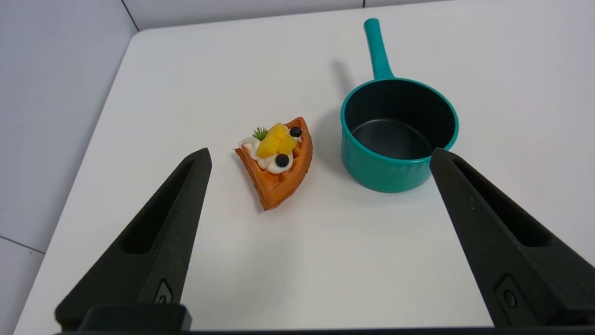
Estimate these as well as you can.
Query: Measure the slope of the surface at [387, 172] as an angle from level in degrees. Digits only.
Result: 85
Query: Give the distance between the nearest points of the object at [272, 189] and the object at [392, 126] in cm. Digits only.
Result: 3.1
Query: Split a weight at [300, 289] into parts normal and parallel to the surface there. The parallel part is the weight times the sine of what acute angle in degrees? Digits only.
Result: 0
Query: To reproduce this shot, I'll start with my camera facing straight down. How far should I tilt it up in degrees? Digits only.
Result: 34
